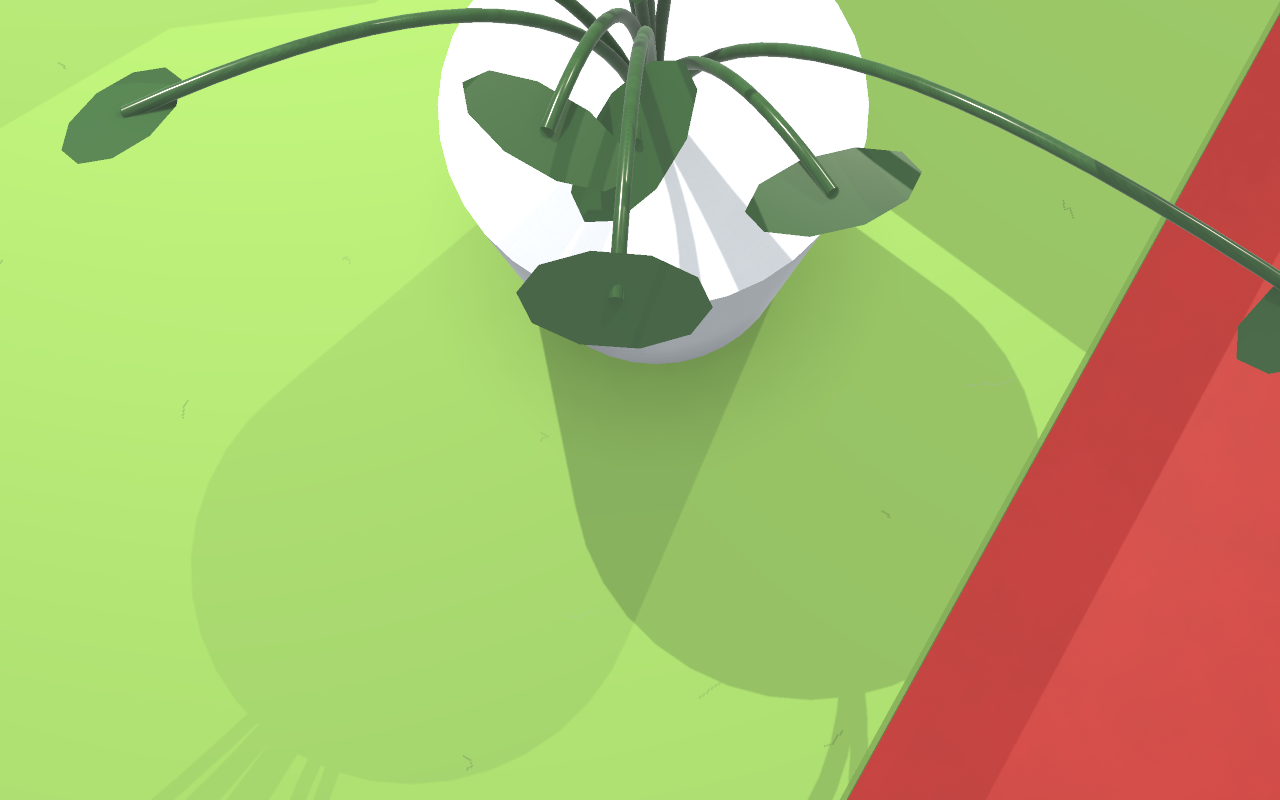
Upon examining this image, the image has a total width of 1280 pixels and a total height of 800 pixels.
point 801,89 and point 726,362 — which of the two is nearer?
point 801,89

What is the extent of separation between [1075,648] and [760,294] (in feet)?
3.454

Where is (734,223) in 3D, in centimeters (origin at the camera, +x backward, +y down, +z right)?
(-83.3, -5.5, 3.0)

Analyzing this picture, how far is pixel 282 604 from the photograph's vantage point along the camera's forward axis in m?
0.926

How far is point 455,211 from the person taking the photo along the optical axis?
3.173ft

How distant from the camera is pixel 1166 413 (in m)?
1.907

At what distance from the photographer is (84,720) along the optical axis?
915mm

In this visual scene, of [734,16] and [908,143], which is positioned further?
[908,143]

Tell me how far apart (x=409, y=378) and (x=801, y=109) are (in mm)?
190

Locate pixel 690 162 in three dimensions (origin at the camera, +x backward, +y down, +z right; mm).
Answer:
(-839, -75, 16)

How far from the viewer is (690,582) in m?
0.926

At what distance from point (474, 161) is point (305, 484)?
0.159m

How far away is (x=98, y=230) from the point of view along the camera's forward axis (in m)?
0.967

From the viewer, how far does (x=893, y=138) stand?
97.3 centimetres

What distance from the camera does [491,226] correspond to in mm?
833

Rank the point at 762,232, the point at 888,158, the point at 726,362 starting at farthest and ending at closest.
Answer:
the point at 726,362 > the point at 762,232 > the point at 888,158

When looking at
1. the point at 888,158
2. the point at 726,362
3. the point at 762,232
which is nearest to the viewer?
the point at 888,158

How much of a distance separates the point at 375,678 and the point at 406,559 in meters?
0.043

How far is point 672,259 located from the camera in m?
0.829

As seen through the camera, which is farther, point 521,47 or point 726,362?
point 726,362

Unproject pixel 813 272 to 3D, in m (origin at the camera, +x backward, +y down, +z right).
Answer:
(-0.958, -0.046, 0.063)

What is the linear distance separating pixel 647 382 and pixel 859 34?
0.156 metres

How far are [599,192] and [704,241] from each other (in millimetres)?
144
